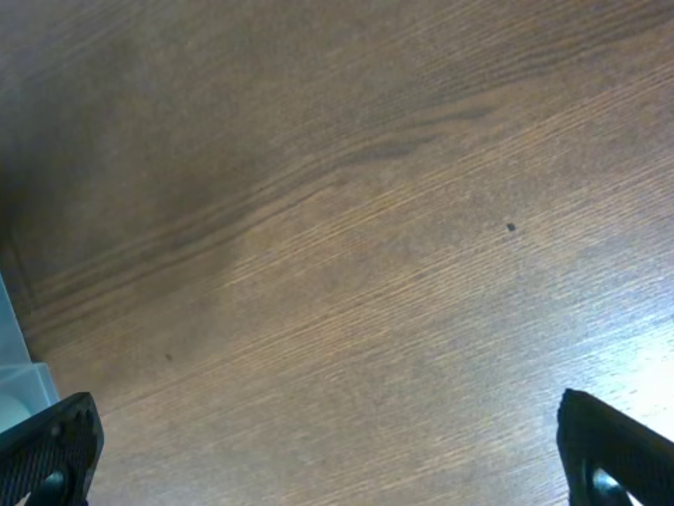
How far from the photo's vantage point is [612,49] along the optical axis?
27.3cm

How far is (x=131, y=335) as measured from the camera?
303mm

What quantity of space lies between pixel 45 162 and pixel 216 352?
188 mm

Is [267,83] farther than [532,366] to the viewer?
Yes

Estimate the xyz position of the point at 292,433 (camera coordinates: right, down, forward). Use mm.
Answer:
(-28, 113, 285)

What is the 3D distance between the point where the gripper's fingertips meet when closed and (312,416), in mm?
201

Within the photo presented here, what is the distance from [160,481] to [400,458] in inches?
6.22

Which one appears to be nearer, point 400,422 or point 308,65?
point 400,422

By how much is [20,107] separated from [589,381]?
0.425 m

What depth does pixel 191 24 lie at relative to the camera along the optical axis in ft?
1.023

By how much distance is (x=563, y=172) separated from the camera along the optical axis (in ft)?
0.896

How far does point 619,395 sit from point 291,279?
202mm

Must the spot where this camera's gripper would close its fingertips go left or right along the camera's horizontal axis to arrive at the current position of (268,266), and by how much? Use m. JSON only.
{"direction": "left", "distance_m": 0.040}

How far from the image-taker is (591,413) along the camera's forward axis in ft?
0.274

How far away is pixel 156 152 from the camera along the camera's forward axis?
1.013 ft

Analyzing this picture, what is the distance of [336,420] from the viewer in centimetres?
28.2

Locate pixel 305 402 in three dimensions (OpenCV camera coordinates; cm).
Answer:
(-2.0, 9.4, 28.5)

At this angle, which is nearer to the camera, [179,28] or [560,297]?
[560,297]

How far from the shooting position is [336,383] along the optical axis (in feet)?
0.930

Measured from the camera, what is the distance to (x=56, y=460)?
8.0 centimetres

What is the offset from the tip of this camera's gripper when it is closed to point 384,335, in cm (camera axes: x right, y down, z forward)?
(3.3, 1.6, 18.7)

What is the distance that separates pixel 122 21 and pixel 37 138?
105 millimetres

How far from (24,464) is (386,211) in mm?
236

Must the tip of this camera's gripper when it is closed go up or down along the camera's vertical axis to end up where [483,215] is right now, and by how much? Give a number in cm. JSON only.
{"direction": "up", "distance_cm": 5.7}

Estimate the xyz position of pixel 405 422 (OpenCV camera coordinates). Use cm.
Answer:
(4.1, 10.2, 27.7)
